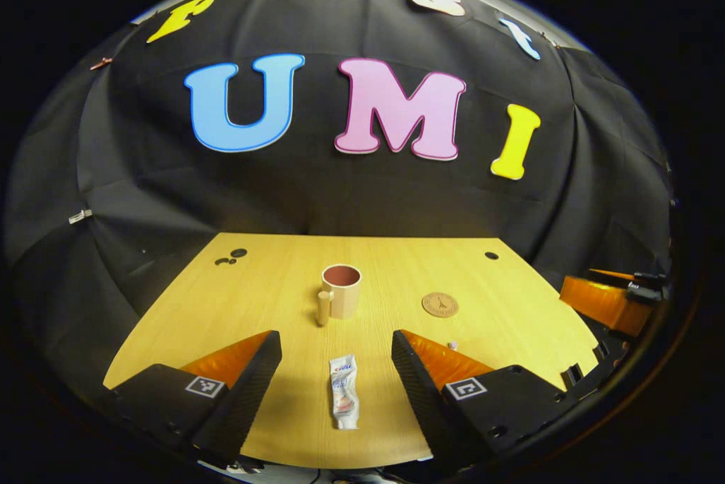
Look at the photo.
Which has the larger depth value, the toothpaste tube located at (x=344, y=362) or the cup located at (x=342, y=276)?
the cup

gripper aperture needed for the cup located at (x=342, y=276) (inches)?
approximately 2.6 inches

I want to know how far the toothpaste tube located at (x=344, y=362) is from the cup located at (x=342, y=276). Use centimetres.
approximately 19.4 centimetres

